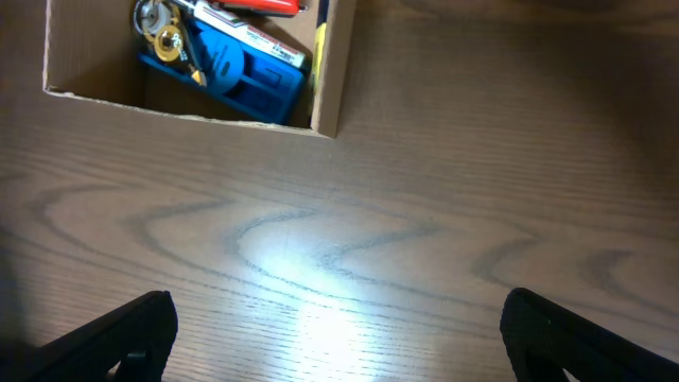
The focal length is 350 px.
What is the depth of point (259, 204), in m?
0.325
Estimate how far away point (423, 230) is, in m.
0.311
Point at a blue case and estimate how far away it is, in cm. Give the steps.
Position in the image: (256, 83)
Edges: (211, 93), (237, 40)
Apparent span = sqrt((237 - 211)^2 + (93 - 40)^2) = 59 px
Physical span ≈ 4.9 cm
Depth = focal length * physical span / apparent span = 350 * 4.9 / 59 = 29.1 cm
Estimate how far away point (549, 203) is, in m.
0.298
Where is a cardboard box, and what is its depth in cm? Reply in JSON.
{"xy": [96, 72], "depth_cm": 26.4}
